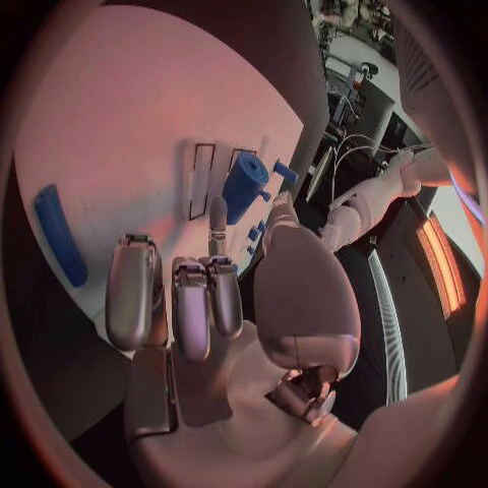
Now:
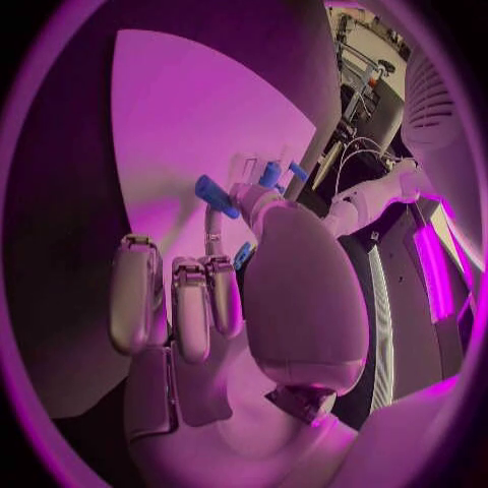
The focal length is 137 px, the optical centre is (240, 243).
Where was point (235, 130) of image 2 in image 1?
[175, 103]
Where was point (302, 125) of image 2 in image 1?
[286, 114]
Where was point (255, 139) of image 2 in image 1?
[215, 120]
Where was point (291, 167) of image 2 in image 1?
[278, 167]
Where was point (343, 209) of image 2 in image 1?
[342, 216]
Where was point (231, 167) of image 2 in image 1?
[179, 160]
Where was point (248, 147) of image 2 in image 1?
[205, 131]
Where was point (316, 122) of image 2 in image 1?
[304, 118]
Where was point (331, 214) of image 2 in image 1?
[331, 223]
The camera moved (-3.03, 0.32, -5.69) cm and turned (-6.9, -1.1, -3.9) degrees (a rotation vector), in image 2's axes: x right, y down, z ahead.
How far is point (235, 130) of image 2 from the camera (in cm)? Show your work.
Same point in image 1: (175, 103)
Lens distortion: too large to triangulate
Depth ≈ 11.3 cm
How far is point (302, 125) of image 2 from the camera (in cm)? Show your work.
Same point in image 1: (286, 114)
Lens distortion: too large to triangulate
Depth ≈ 20.3 cm
